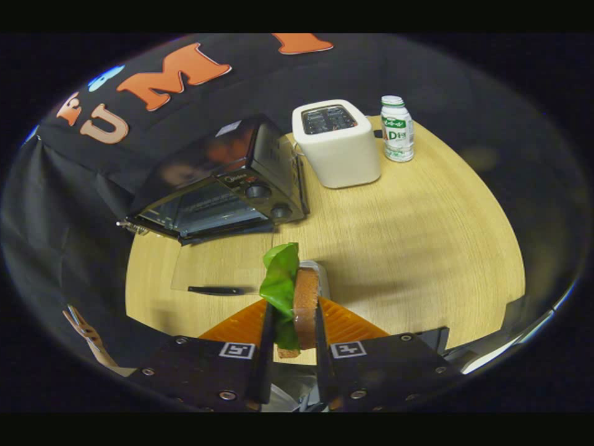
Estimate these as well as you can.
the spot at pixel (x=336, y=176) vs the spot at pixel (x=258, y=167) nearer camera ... the spot at pixel (x=258, y=167)
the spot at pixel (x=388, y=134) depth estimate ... 31 centimetres
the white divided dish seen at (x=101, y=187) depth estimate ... no white divided dish in this image
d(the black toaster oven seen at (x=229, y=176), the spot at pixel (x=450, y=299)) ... 37 centimetres
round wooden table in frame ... yes
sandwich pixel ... (x=305, y=300)
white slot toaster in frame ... yes
